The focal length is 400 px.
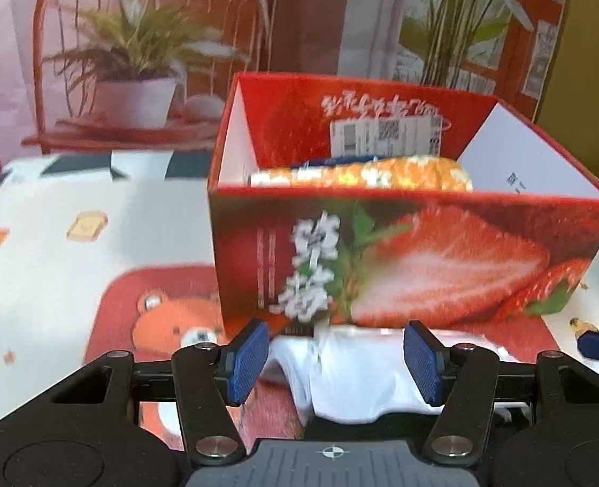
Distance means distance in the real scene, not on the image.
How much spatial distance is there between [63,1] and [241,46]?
1.002 feet

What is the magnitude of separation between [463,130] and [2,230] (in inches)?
21.01

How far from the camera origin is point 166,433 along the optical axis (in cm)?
22.0

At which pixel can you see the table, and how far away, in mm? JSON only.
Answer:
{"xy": [21, 257], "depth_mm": 324}

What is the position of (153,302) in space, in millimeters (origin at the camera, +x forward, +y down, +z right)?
(302, 47, -117)

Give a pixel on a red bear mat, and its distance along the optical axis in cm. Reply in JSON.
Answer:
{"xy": [154, 316], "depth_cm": 29.2}

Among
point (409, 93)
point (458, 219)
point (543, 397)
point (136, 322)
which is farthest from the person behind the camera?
point (409, 93)

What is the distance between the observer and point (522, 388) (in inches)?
3.18

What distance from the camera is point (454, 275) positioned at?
10.08 inches

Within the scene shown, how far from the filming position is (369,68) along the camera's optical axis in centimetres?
57.6

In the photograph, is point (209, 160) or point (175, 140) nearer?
point (209, 160)

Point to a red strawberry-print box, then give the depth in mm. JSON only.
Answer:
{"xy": [411, 257], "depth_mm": 242}

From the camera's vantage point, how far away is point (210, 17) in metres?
0.507

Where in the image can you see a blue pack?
[336, 162]

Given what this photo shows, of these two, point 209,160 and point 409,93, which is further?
point 209,160

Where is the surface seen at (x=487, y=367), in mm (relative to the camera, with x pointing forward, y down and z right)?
(85, 30, 44)

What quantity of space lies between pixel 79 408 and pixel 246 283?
18.0cm

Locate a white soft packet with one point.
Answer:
(358,380)

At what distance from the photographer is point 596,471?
42 mm

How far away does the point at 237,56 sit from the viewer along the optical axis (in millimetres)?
550

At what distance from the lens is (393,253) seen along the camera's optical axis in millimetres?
238

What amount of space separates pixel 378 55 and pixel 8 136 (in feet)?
2.207

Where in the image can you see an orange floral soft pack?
[374, 179]
